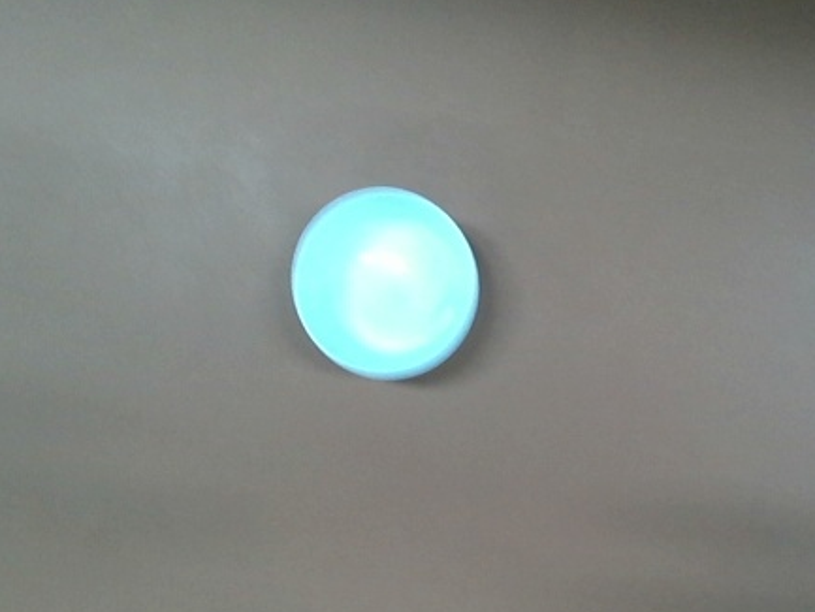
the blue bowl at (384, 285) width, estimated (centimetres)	12.3
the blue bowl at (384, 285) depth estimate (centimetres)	49.9
